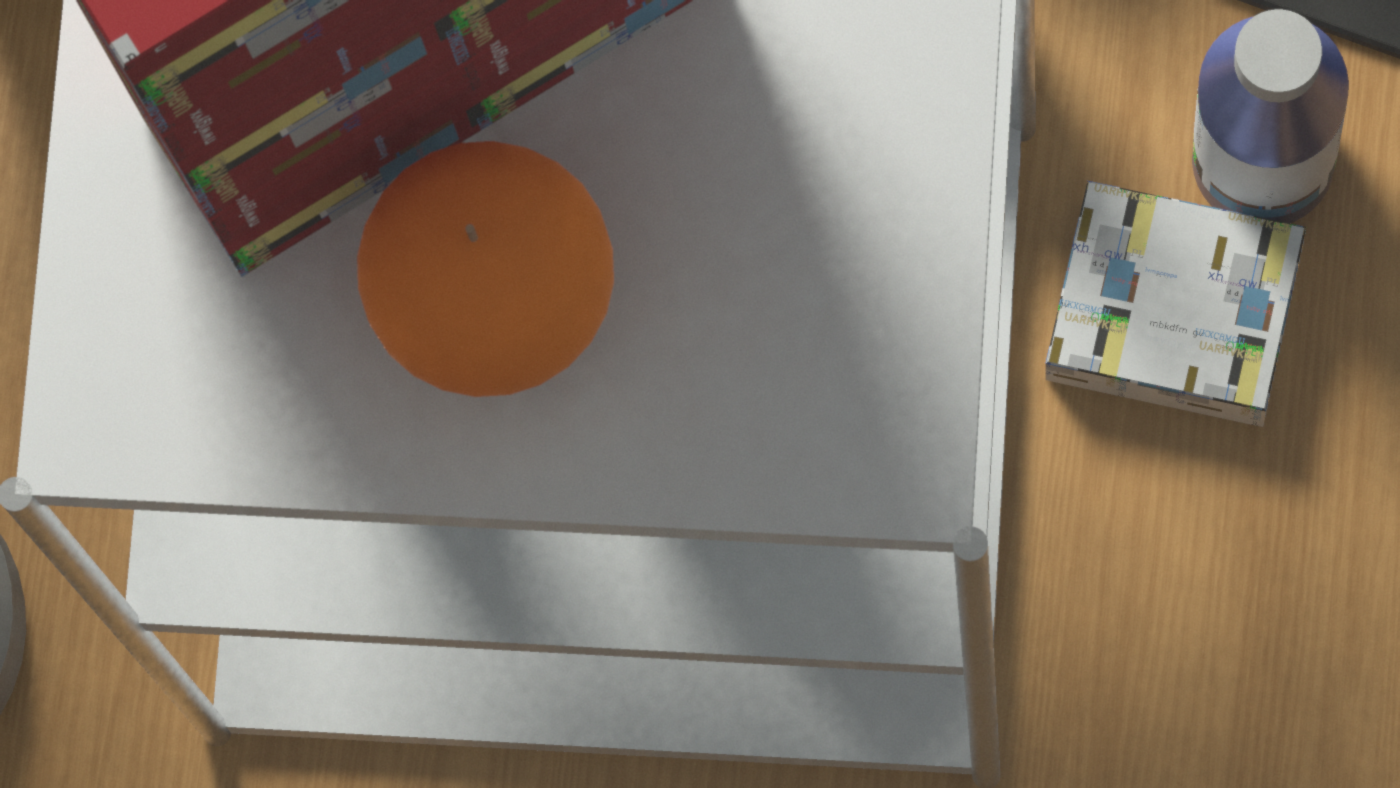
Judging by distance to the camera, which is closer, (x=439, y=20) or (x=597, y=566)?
(x=439, y=20)

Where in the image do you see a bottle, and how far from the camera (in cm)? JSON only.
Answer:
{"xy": [1269, 117], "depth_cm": 191.0}

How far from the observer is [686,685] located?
197.6 cm

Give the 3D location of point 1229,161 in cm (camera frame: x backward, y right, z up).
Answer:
(-194.8, 19.1, 8.4)

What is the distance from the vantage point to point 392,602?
5.876 ft

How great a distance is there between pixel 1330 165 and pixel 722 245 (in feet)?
1.420

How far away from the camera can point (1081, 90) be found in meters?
2.034

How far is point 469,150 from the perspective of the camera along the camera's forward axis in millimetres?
1564

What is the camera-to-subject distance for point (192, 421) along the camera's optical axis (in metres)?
1.609

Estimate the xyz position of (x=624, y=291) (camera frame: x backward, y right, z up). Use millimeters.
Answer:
(-1610, -22, 30)

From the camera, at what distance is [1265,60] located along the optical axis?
1891 millimetres

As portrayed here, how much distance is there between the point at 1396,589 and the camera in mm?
1982

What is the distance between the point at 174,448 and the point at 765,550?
25.5 cm

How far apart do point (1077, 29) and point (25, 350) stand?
0.414 m

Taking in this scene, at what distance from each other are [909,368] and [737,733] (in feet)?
1.303

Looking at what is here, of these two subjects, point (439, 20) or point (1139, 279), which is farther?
point (1139, 279)

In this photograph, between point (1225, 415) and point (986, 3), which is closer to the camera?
point (986, 3)

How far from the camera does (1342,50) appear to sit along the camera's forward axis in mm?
2032
